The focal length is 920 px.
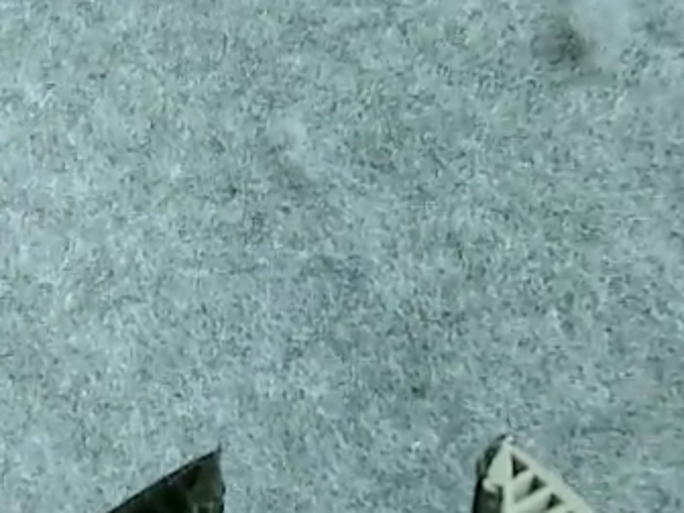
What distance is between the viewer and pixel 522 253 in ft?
0.608

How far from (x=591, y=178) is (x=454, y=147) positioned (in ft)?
0.091

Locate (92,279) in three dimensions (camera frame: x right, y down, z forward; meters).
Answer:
(-0.057, 0.005, 0.206)

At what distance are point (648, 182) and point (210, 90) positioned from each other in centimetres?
9.7

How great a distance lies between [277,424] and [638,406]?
0.069 meters

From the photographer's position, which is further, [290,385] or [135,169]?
[135,169]

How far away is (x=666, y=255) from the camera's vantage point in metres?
0.179

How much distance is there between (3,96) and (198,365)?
89mm

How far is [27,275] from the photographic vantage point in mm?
210

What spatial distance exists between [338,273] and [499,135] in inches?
1.69

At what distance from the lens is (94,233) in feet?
0.688

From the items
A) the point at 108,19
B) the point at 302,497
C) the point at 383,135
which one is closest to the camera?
the point at 302,497

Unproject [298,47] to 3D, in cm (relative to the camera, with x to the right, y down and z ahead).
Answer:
(-1.0, -4.7, 21.2)

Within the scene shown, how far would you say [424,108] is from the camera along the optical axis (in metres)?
0.200

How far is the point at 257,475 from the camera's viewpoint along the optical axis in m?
0.183

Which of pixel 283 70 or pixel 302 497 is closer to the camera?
pixel 302 497

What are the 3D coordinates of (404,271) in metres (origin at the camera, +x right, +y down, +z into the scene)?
(0.013, 0.003, 0.190)

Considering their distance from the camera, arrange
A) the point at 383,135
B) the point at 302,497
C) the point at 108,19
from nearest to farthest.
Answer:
1. the point at 302,497
2. the point at 383,135
3. the point at 108,19

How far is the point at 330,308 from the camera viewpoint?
0.191 metres

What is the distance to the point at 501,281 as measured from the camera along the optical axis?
0.605 ft

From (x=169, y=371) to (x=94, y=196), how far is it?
1.86 inches

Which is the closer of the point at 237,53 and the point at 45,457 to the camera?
the point at 45,457

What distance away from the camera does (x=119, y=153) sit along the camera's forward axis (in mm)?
215
